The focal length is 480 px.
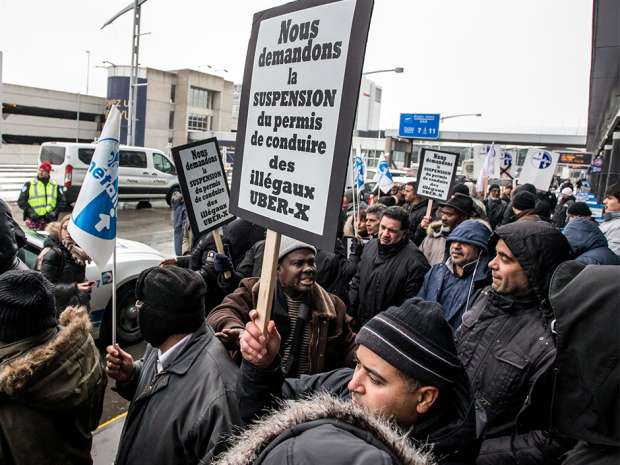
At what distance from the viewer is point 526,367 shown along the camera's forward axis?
7.28ft

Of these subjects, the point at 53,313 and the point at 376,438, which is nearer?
the point at 376,438

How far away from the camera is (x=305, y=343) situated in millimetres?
2828

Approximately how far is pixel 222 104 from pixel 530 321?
73907mm

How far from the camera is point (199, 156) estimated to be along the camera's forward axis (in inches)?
173

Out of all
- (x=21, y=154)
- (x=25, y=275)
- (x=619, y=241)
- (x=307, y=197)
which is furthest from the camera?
(x=21, y=154)

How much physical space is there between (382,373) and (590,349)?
64 centimetres

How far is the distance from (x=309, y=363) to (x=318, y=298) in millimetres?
411

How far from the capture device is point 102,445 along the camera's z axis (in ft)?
13.0

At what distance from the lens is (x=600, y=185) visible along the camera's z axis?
20125 millimetres

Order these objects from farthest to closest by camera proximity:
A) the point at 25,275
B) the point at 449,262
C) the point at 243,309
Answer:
the point at 449,262
the point at 243,309
the point at 25,275

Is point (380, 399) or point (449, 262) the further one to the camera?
point (449, 262)

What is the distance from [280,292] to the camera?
2986 millimetres

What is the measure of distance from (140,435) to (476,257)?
2.83 meters

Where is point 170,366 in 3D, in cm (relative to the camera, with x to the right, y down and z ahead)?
(-62, 59, 215)

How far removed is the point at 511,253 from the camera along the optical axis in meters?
2.57

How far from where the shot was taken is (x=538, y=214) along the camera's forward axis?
23.9 feet

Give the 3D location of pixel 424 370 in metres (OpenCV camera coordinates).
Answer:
(0.36, 0.43, 1.52)

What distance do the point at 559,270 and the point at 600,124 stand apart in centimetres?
2028

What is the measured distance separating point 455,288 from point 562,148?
45.2m

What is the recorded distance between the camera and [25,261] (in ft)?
17.9

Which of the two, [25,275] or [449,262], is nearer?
[25,275]

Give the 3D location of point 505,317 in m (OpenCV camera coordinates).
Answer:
(1.00, 0.44, 2.48)
